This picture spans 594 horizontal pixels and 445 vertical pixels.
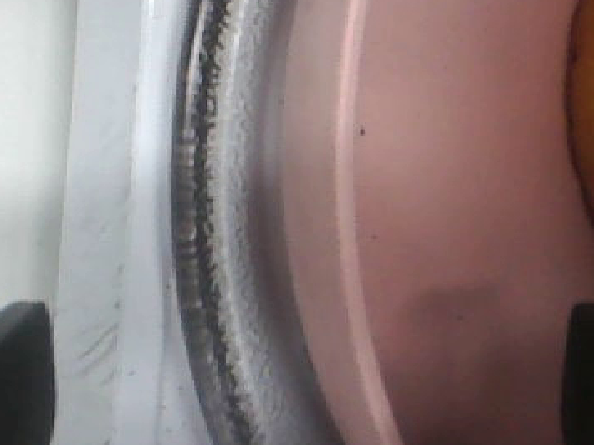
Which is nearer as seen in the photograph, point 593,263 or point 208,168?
point 208,168

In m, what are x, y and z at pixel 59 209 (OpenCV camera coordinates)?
(-0.050, -0.003, 0.179)

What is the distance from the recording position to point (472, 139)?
0.588 ft

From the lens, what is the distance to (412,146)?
168 millimetres

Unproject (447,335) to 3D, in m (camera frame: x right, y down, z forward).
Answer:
(0.032, 0.024, 0.179)

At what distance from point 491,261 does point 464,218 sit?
0.045ft

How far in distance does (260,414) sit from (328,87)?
2.51 inches

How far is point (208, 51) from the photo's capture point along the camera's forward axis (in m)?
0.14

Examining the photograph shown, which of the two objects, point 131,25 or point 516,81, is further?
point 516,81

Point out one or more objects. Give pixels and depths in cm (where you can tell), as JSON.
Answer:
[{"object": "pink plate", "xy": [447, 194], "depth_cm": 17.6}, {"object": "glass turntable", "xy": [231, 194]}]

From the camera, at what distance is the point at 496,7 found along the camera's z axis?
0.18 metres

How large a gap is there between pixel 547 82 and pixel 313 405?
9.4cm

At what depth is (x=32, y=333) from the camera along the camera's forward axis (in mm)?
107

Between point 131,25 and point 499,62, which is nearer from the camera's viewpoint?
point 131,25

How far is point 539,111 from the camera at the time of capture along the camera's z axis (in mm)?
192

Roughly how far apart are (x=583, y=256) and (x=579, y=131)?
0.03 meters

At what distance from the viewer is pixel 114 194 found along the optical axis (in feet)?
0.46

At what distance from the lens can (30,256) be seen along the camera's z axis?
17.7cm
